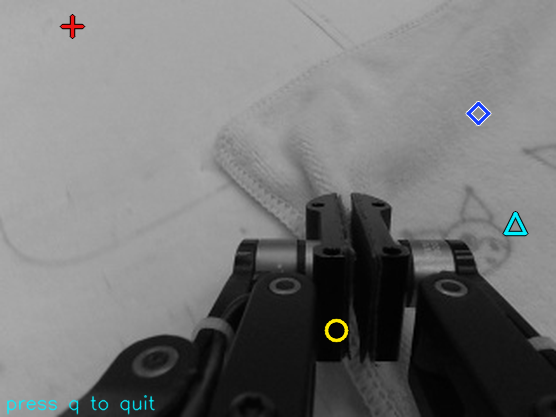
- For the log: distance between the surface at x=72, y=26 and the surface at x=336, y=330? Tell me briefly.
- The distance is about 19.5 cm.
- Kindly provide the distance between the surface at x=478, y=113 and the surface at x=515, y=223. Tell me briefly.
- roughly 4.9 cm
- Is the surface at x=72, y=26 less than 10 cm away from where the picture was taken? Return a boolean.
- False
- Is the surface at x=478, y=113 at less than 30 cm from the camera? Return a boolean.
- True
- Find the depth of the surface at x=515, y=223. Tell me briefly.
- About 9.5 cm from the camera.
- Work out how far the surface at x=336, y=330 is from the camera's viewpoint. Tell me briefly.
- It's 7.9 cm away.
